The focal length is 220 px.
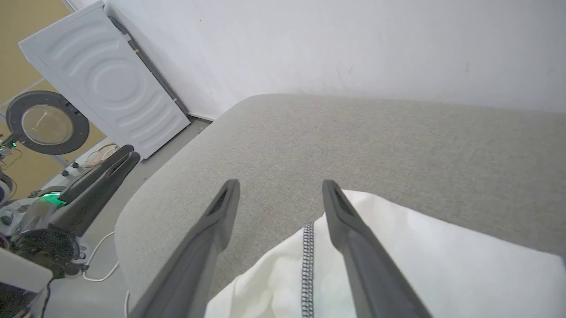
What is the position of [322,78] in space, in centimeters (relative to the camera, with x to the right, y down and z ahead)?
(10.7, -21.2, 56.8)

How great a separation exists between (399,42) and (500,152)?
272 mm

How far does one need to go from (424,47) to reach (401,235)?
0.351m

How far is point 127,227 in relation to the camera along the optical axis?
1.217ft

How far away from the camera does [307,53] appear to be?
539 mm

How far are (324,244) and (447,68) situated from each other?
0.388 meters

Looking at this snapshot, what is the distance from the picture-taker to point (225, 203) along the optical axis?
0.092 meters

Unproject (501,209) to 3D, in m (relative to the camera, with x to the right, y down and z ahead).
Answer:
(0.186, 0.042, 0.176)

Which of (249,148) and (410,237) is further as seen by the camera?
(249,148)

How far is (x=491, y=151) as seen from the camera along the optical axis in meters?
0.222

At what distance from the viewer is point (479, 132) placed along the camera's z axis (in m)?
0.247

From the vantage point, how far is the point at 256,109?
0.508m

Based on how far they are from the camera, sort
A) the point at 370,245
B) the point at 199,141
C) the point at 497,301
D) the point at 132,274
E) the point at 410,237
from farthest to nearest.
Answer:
the point at 199,141 > the point at 132,274 > the point at 410,237 > the point at 497,301 > the point at 370,245

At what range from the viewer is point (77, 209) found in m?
0.201

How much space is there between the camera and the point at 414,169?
0.235 metres

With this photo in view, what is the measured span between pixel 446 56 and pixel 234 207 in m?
0.447

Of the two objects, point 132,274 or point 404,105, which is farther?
point 404,105
